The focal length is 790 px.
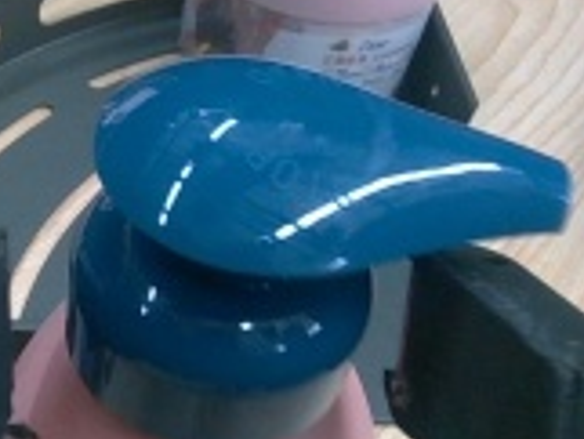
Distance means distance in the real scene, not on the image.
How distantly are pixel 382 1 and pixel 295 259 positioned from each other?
21.4cm

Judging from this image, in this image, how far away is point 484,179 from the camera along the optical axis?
0.273ft

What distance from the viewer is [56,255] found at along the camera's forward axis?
9.73 inches

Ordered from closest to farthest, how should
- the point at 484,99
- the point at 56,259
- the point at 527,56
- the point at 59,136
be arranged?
the point at 56,259 → the point at 59,136 → the point at 484,99 → the point at 527,56

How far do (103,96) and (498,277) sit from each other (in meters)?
0.238

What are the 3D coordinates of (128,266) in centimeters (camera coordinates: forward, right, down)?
(8.7, -1.8, 0.5)

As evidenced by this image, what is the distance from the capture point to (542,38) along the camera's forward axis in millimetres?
405

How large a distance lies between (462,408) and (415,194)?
28 millimetres

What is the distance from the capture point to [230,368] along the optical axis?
0.086 m

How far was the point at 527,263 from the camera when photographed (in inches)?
11.64

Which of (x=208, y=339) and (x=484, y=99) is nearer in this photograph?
(x=208, y=339)

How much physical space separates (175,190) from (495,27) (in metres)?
0.352

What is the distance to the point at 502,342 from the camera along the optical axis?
0.280ft

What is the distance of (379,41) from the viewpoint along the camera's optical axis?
11.43 inches

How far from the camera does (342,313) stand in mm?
92

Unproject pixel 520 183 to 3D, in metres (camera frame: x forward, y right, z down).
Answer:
(0.084, 0.022, -0.003)

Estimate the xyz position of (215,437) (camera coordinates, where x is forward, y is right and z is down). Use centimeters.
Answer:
(9.2, -0.9, 2.6)

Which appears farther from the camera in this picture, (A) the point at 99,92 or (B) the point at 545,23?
(B) the point at 545,23

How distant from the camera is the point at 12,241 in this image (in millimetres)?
247

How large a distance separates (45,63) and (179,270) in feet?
0.824

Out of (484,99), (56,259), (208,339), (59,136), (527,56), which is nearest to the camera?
(208,339)

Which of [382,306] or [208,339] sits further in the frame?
[382,306]
